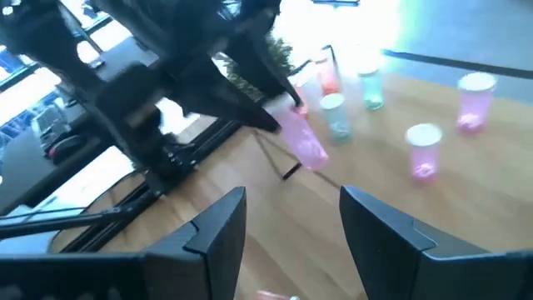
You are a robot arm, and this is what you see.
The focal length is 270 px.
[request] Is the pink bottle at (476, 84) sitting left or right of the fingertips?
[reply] Right, judging by the image.
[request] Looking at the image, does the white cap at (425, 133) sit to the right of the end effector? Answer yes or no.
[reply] Yes
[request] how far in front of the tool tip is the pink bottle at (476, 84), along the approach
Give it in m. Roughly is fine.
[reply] Around 0.16 m to go.
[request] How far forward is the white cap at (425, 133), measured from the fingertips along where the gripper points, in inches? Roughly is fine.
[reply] Roughly 5 in.
